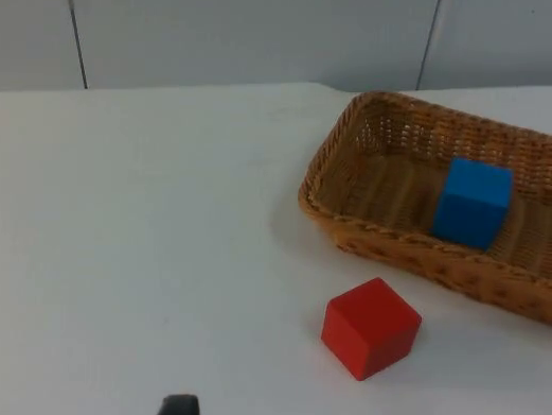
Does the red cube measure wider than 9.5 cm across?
no
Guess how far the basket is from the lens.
52.6 cm
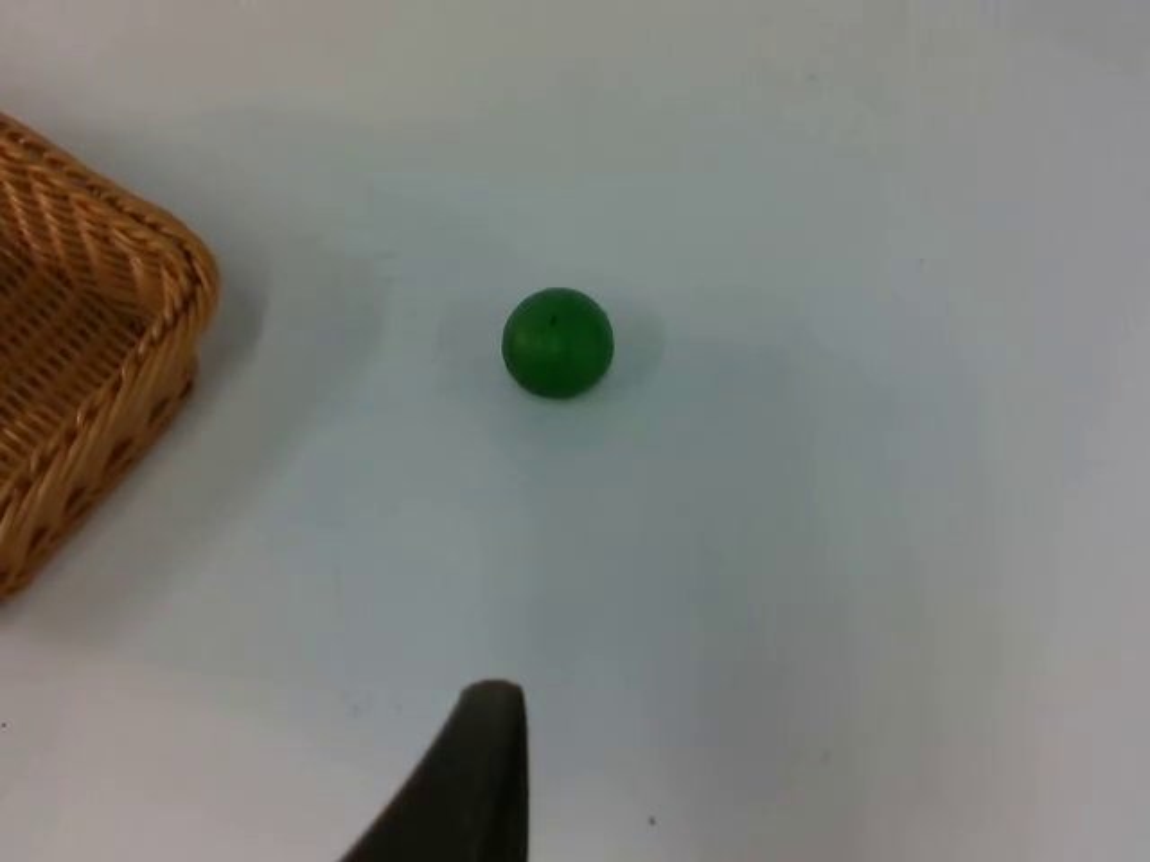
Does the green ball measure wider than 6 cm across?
no
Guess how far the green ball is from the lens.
42.1 cm
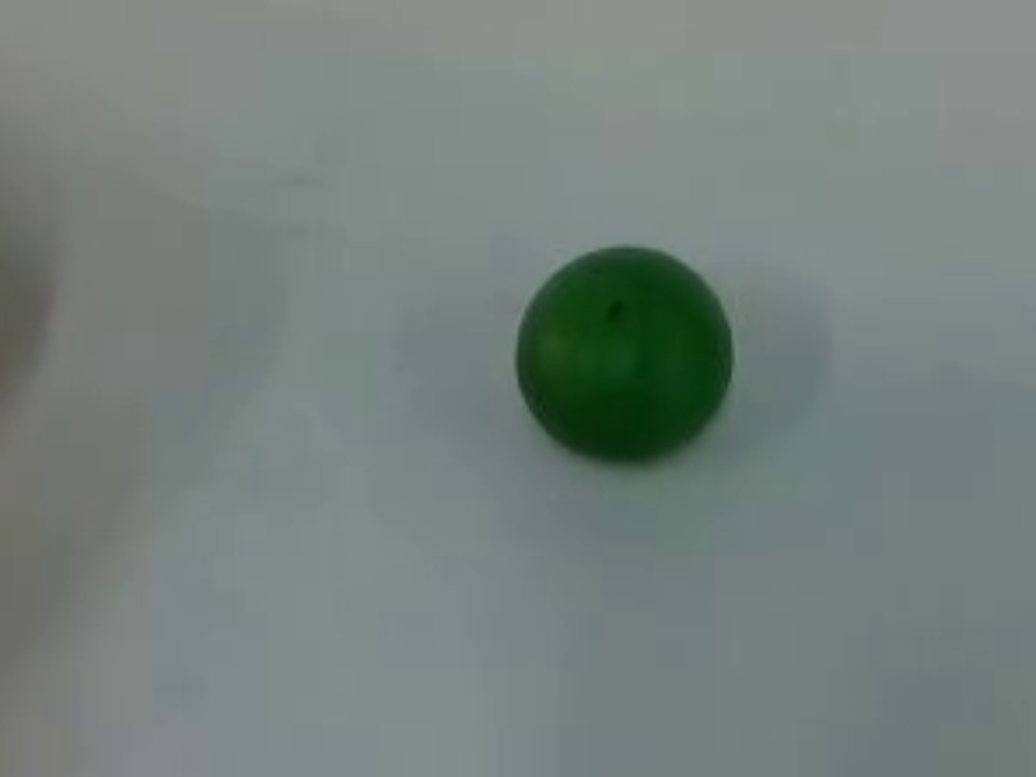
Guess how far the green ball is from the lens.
42.3 cm
